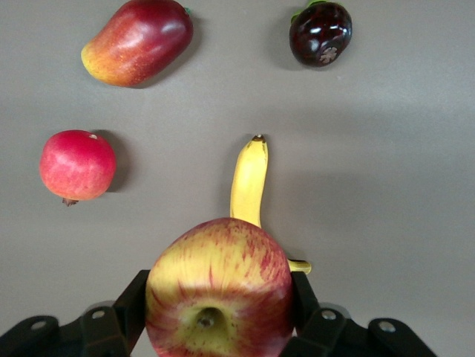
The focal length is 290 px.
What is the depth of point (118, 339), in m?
0.09
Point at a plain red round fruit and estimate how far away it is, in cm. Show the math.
Position in the image: (78, 159)
Opposite edges: (68, 130), (86, 199)
Span in pixels = sqrt((86 - 68)**2 + (199 - 130)**2) = 71 px
True span ~ 7.6 cm
Distance from the camera = focal length * true span / span in pixels = 290 * 7.6 / 71 = 31.0 cm
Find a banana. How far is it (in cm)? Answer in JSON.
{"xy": [253, 158], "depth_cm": 32.1}
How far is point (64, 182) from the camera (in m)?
0.30
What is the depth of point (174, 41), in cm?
28.6
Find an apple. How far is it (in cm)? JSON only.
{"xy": [218, 288], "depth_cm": 11.4}
